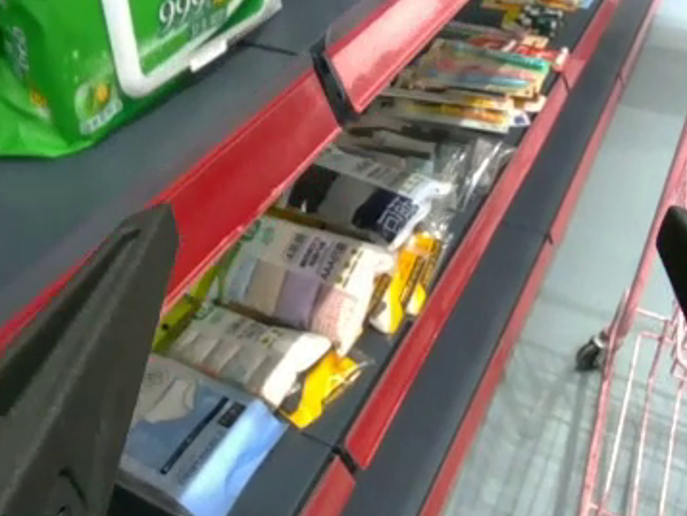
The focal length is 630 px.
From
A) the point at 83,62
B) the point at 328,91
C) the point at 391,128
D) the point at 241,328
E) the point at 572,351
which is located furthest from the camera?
the point at 572,351

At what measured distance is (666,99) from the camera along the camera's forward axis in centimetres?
195.7

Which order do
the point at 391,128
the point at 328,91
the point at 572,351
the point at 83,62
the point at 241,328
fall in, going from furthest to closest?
the point at 572,351 > the point at 391,128 > the point at 241,328 > the point at 328,91 > the point at 83,62

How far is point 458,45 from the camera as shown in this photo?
1203mm

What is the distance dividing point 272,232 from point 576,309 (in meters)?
0.86

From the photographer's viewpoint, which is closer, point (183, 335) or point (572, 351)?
point (183, 335)

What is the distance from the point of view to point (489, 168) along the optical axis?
3.092 feet

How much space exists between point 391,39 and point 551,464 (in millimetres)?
956

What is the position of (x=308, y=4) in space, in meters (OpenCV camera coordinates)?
(-0.022, -0.162, 0.410)

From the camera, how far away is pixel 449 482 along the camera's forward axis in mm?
1045

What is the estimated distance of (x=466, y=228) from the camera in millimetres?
863

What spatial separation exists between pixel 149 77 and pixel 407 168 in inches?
24.15

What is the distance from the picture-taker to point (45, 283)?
0.24 meters

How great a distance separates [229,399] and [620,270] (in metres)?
1.12

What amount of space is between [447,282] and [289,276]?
0.20m

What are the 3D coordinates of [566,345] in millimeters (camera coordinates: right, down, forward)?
(465, 183, 1311)

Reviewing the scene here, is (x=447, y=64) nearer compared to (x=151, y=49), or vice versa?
(x=151, y=49)

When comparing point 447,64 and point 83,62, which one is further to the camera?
point 447,64

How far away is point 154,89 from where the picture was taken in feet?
1.03

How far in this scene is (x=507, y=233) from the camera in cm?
139.8

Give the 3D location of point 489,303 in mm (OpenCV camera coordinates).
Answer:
(289, 90, 1249)

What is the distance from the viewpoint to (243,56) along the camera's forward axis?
362mm

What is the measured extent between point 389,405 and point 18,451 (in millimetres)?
647
